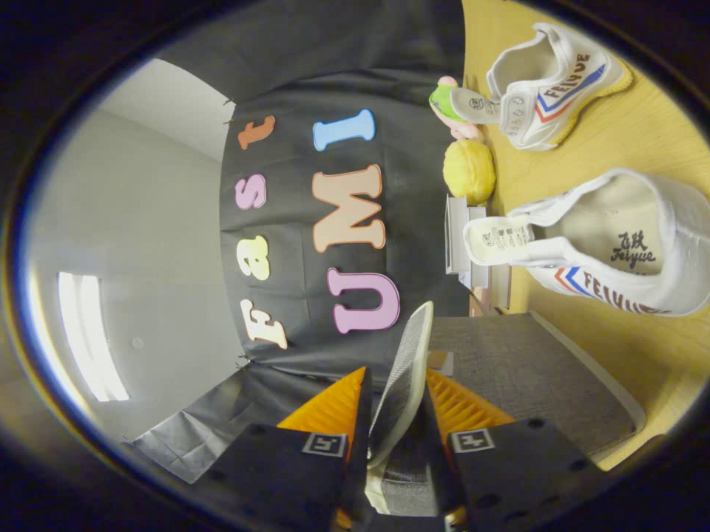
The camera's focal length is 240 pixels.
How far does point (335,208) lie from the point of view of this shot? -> It's roughly 1007 millimeters from the lens.
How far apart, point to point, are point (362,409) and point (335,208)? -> It's about 986 millimeters.
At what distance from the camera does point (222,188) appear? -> Depth: 1310 millimeters.
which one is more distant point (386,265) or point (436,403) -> Probably point (386,265).
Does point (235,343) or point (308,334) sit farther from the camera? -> I'd go with point (235,343).
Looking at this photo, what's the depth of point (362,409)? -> Close to 90 millimeters.
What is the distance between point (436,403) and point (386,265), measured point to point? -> Best guess: 882 millimeters.
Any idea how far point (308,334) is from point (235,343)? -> Just about 958 millimeters.
